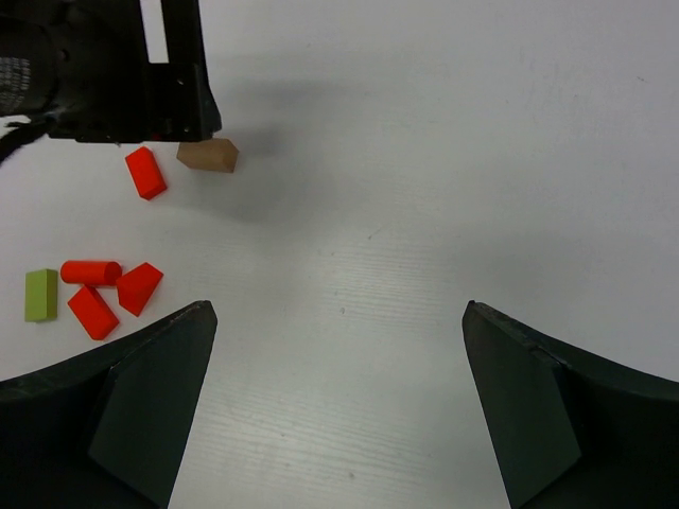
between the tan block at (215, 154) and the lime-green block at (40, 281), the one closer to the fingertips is the tan block.
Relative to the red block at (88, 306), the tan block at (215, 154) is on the right in the image.
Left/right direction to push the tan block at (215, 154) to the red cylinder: left.
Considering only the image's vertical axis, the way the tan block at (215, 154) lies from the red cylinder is up.
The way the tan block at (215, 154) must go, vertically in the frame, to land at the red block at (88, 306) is down.
